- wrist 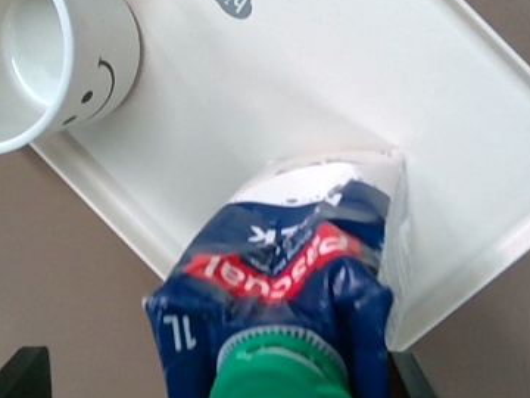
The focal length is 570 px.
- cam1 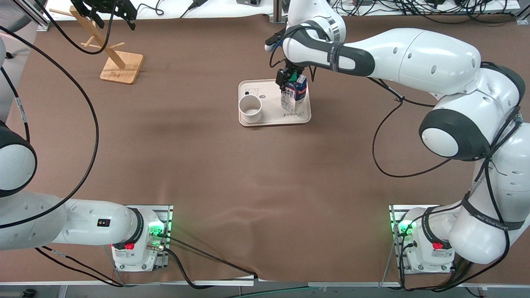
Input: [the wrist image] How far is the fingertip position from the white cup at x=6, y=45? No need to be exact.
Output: 24 centimetres.
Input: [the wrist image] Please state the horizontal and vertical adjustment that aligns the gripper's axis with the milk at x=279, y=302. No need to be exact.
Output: Right by 1 centimetre and up by 3 centimetres.
